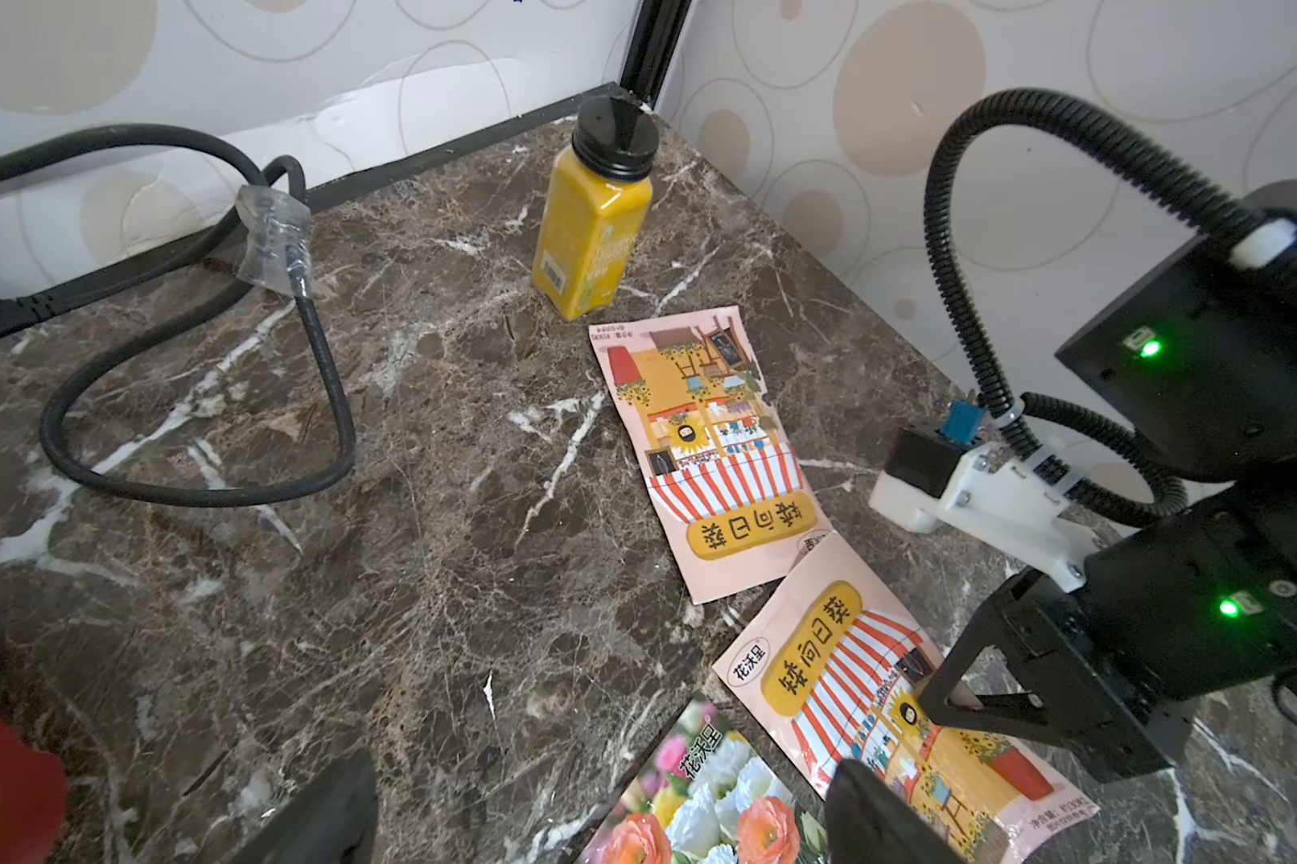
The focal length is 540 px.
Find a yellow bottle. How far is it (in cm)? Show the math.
Position in the image: (599, 183)
Edges: (546, 199), (643, 218)
Apparent size = sqrt((643 - 546)^2 + (218 - 199)^2) = 99 px
Physical size ≈ 5.3 cm
Distance = focal length * physical size / apparent size = 540 * 5.3 / 99 = 28.9 cm
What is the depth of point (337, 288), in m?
0.309
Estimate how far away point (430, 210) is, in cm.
35.5
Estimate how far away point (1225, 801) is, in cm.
32.9
